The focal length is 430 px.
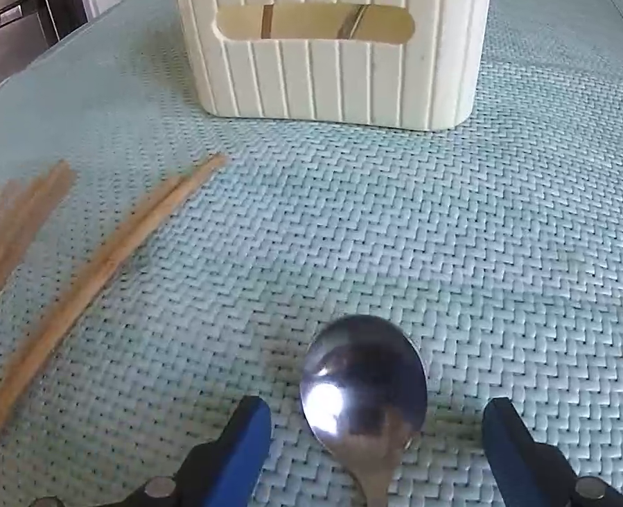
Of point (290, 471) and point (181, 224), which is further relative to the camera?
point (181, 224)

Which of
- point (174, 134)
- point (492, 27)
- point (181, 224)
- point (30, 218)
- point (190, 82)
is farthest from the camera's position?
point (492, 27)

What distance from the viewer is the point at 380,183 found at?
183mm

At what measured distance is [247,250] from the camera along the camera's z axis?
0.555ft

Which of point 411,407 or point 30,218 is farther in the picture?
point 30,218

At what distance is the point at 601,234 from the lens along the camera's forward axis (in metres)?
0.155

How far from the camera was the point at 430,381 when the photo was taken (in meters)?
0.125

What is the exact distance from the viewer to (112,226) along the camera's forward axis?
0.188 meters

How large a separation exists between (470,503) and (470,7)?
0.190 metres

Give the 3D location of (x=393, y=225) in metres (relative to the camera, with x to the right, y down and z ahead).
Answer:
(0.033, -0.012, 0.169)

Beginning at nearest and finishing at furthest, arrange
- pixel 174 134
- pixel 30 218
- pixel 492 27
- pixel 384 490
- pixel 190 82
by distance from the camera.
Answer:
pixel 384 490
pixel 30 218
pixel 174 134
pixel 190 82
pixel 492 27

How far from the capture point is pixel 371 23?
170mm

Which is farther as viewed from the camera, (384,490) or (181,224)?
(181,224)

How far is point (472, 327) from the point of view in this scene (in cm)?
13.5

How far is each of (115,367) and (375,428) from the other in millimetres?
93

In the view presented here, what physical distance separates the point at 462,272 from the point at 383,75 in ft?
0.336

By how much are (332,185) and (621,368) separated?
0.454ft

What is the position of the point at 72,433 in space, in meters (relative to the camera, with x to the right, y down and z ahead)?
(-0.086, 0.059, 0.122)

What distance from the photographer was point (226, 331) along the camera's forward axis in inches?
5.71

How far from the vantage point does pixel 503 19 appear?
1.097ft

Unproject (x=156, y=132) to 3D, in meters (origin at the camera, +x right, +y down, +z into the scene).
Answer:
(-0.095, -0.073, 0.240)

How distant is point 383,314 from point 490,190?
0.081 metres

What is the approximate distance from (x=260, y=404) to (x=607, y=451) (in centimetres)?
10.8
